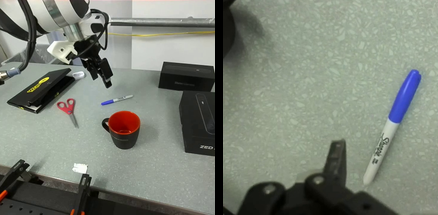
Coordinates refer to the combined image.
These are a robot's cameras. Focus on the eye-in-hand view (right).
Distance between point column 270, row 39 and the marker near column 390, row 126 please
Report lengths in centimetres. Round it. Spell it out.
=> Thirteen centimetres
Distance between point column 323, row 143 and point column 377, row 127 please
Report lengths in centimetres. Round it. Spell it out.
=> Six centimetres
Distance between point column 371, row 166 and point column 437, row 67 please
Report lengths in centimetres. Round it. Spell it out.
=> Twelve centimetres
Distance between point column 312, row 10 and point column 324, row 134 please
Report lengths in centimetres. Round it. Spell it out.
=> Twelve centimetres
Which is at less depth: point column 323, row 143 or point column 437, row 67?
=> Point column 437, row 67
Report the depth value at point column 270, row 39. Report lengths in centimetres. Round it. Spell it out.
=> Twenty-five centimetres
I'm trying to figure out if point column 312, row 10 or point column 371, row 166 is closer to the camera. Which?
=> Point column 312, row 10
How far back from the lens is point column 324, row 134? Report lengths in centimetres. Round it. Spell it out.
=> Twenty-nine centimetres
